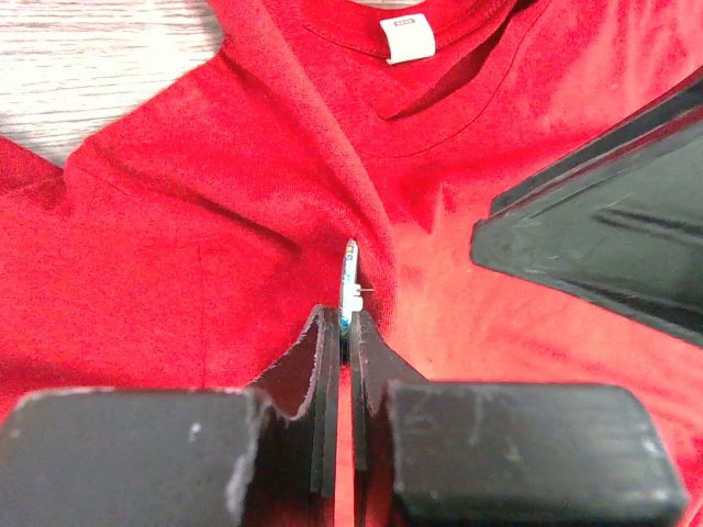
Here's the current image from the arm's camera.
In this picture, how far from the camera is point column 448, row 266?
0.235 metres
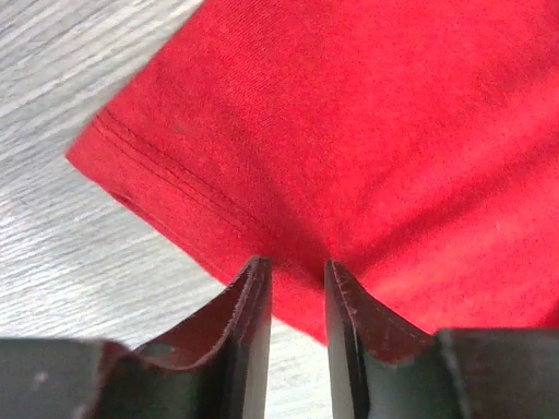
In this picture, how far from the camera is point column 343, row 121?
0.135 metres
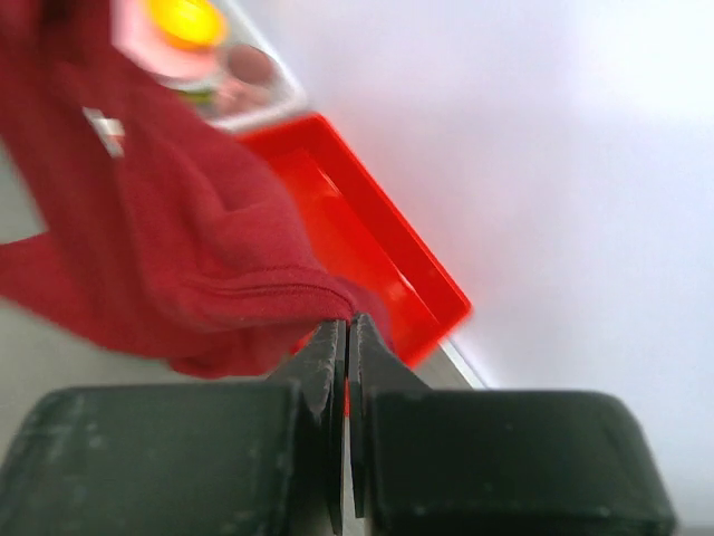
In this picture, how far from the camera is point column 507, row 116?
0.534 metres
